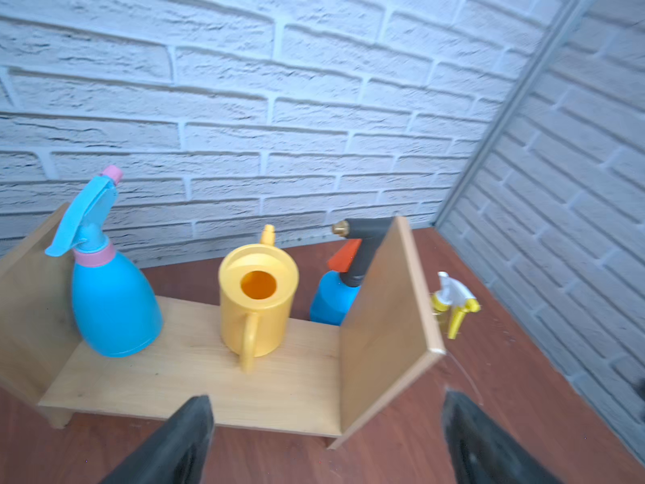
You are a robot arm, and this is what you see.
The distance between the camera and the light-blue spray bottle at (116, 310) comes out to 0.297 metres.
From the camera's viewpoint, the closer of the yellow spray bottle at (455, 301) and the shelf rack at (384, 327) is the shelf rack.
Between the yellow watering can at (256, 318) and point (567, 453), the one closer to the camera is the yellow watering can at (256, 318).
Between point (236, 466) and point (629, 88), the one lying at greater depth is point (629, 88).
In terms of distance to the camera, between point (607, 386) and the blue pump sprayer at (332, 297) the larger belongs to point (607, 386).
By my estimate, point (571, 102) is 0.561 metres from the camera.
